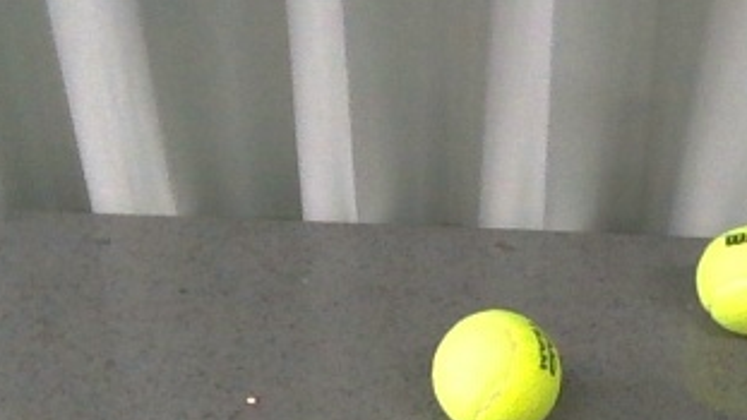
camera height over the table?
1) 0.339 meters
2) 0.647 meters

1) 0.339 meters

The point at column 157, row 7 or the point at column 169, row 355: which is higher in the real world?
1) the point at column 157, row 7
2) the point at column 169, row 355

1) the point at column 157, row 7

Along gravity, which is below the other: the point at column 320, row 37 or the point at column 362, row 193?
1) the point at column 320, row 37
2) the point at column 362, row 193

2) the point at column 362, row 193

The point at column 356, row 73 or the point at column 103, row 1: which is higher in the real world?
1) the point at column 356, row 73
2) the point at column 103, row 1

2) the point at column 103, row 1

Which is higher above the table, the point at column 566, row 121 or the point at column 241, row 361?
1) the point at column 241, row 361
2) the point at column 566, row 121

2) the point at column 566, row 121

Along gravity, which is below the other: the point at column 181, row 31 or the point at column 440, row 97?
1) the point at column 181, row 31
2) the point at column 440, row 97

2) the point at column 440, row 97

